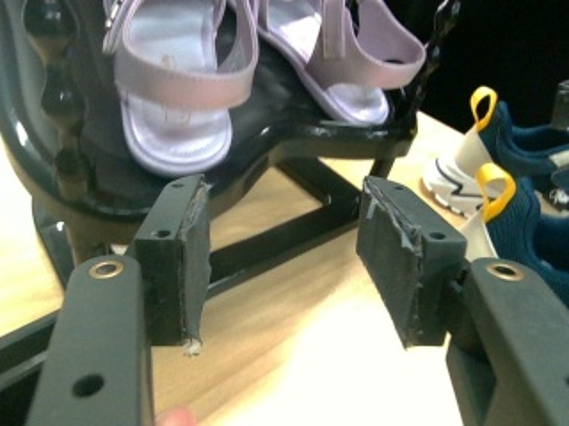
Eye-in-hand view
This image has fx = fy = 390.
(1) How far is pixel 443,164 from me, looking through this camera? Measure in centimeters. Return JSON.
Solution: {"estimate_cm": 40.6}
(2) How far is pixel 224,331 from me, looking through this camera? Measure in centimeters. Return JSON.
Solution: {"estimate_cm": 24.4}
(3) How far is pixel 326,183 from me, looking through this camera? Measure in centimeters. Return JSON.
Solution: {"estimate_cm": 37.6}
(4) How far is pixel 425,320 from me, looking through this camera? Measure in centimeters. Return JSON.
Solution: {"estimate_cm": 8.6}
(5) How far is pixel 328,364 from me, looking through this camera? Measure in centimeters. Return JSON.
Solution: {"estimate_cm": 24.2}
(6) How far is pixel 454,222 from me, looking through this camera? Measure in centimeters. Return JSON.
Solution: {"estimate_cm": 39.1}
